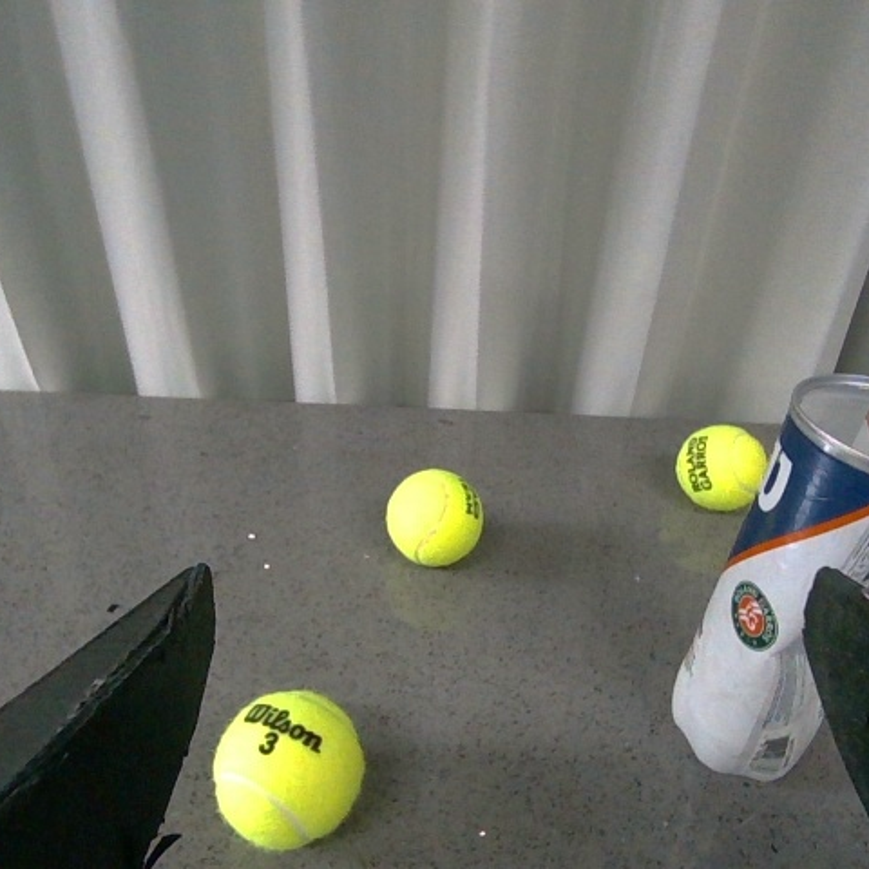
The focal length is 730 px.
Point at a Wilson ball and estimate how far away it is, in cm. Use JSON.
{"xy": [290, 770], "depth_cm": 31.1}
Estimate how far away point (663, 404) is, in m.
0.731
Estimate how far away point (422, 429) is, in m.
0.683
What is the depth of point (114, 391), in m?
0.741
